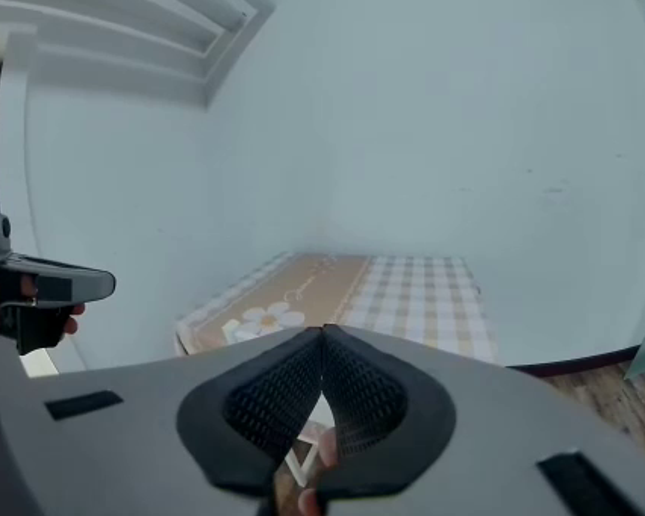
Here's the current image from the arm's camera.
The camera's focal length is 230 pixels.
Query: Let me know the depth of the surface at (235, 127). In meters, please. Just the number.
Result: 1.033
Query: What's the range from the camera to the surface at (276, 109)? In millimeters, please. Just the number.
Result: 918
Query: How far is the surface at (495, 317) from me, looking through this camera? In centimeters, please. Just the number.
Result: 89.5
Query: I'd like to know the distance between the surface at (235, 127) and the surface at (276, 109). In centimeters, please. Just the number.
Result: 27.0
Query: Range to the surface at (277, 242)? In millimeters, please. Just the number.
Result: 1161
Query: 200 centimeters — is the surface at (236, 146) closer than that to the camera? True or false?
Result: true
